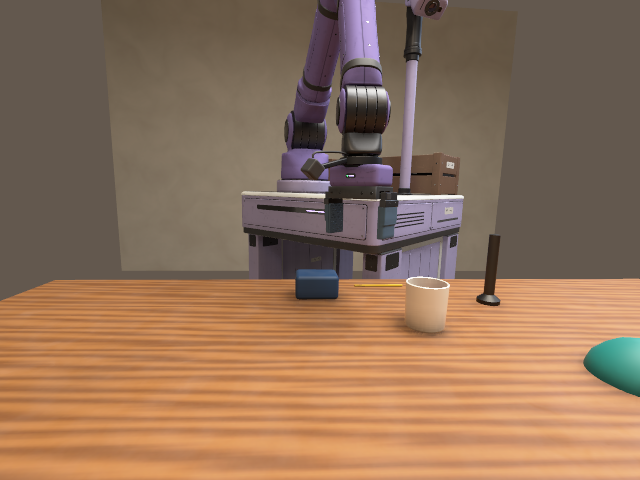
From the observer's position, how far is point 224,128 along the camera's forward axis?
351.8 cm

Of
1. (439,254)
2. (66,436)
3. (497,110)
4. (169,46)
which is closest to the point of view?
(66,436)

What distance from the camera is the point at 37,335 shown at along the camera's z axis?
477 mm

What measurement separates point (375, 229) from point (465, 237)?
138.31 inches

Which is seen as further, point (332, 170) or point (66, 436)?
point (332, 170)

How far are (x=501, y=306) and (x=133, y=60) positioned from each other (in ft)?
13.348

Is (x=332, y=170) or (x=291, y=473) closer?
(x=291, y=473)

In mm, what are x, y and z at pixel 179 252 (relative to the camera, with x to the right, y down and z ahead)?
(-1606, 143, 3689)

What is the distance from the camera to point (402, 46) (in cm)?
352.9

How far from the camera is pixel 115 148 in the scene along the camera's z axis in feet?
11.364

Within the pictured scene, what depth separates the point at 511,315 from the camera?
59.3cm

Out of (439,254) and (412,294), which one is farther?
(439,254)

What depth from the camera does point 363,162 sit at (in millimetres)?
499

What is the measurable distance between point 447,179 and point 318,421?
1102 mm

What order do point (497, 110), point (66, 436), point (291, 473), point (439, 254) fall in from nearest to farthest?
point (291, 473), point (66, 436), point (439, 254), point (497, 110)

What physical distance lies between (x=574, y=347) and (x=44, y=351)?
74.4 cm

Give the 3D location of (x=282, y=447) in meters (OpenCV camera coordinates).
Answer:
(-0.033, 0.180, 0.280)

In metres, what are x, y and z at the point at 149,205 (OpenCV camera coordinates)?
(-1.893, -0.383, 3.583)

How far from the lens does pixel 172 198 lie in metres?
3.590

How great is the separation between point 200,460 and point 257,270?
3.092ft

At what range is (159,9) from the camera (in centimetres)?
329.1

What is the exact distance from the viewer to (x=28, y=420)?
30.6cm

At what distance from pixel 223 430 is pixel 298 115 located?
88.0 centimetres
